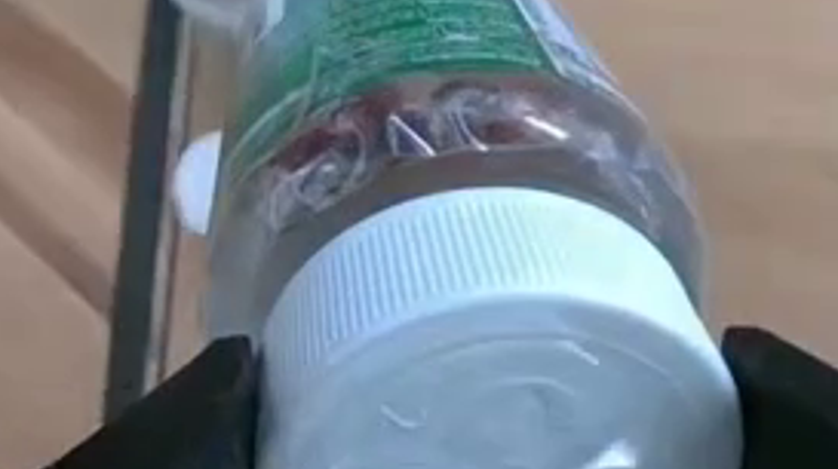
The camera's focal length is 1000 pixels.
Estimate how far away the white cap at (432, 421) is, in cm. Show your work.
True size: about 4.4 cm
Edge pixels: (265, 421), (738, 421)
Size in the image = 738 - 265 = 473 px
Depth = focal length * true size / size in the image = 1000 * 4.4 / 473 = 9.3 cm
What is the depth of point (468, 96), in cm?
11.4
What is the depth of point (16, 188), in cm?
47.6
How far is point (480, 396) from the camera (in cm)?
9.1
